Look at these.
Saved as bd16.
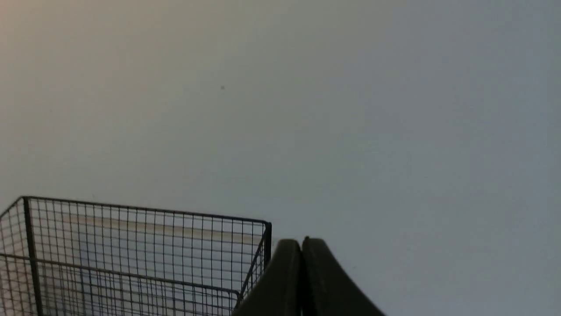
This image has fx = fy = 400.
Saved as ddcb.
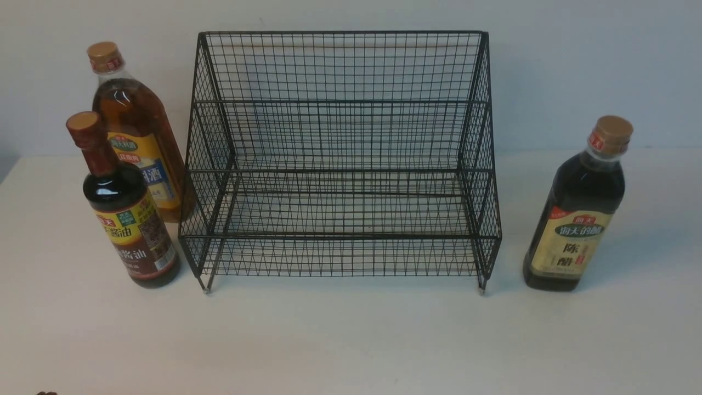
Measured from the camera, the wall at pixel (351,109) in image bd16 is 45.4 centimeters away.
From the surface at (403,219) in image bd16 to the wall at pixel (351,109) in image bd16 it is 14.4 centimeters.
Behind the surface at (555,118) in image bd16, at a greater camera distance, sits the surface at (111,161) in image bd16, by 11.6 centimeters.
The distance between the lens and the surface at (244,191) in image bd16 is 51.4 centimeters.
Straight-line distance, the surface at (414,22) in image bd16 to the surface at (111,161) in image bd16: 41.2 centimeters.
